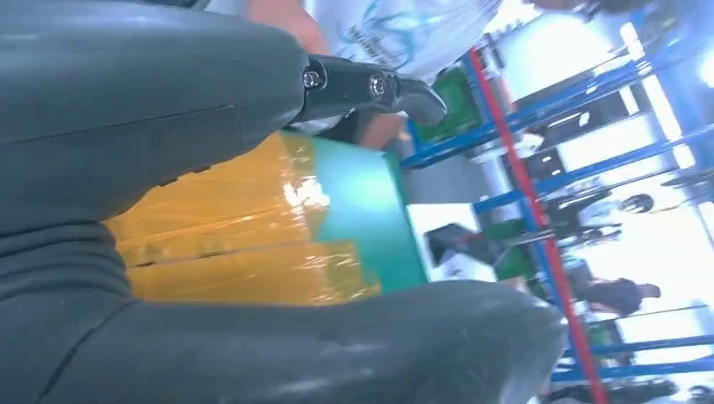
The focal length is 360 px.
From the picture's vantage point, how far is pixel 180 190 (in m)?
0.31

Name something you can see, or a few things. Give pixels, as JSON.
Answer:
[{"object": "bare sheet", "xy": [253, 227]}]

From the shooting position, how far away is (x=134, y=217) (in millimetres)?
272
